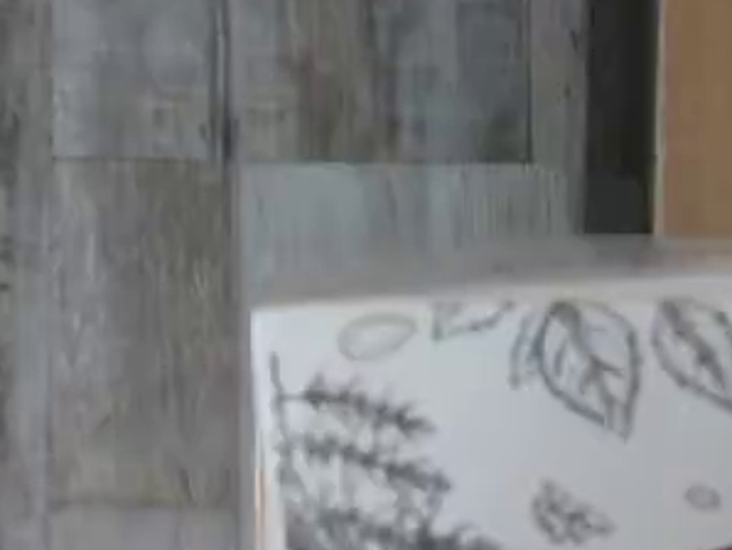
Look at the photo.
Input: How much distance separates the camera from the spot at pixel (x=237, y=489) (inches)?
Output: Roughly 16.3 inches
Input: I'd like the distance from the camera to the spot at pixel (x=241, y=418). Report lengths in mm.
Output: Roughly 414 millimeters
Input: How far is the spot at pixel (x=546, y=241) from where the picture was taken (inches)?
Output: Roughly 16.5 inches
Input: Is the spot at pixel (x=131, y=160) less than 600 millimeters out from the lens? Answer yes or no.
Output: Yes
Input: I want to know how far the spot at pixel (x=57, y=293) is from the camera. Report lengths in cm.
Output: Roughly 40.9 centimeters
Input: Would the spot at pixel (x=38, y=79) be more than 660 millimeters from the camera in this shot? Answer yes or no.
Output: No
